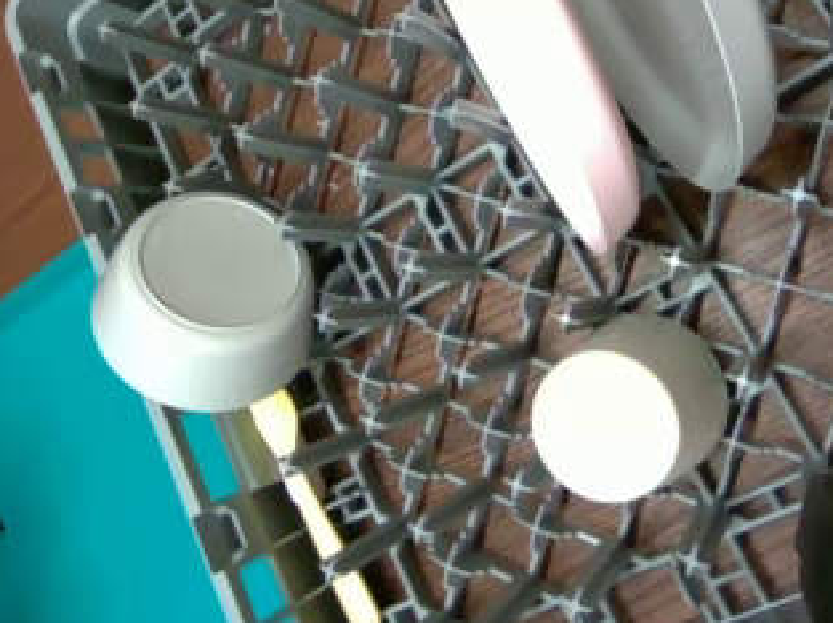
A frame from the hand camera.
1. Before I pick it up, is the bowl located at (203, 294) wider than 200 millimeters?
no
